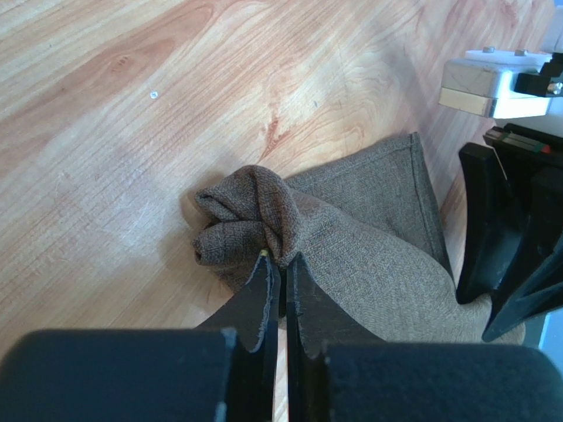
i need the depth for pixel column 375, row 285
Reply in plain English.
203 mm from the camera.
i need the depth for pixel column 428, row 259
Reply in plain English.
238 mm from the camera.
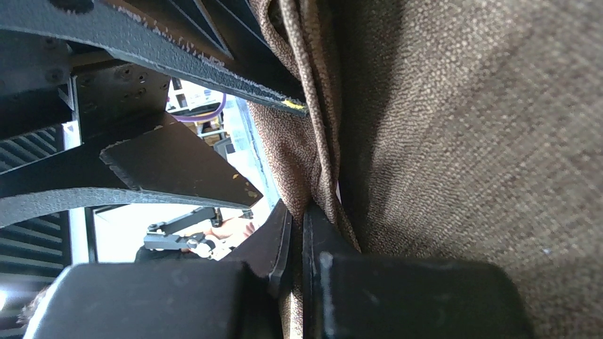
i need the depth for pixel column 388, row 193
Reply in plain English.
102 mm from the camera.
i need the depth for pixel column 485, row 233
Reply in plain English.
66 mm from the camera.
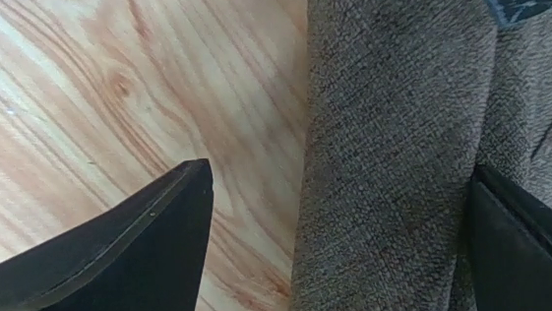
i need the depth for pixel column 269, row 274
Reply in plain English.
175 mm from the camera.
i need the depth for pixel column 357, row 112
Reply in plain English.
141 mm from the camera.
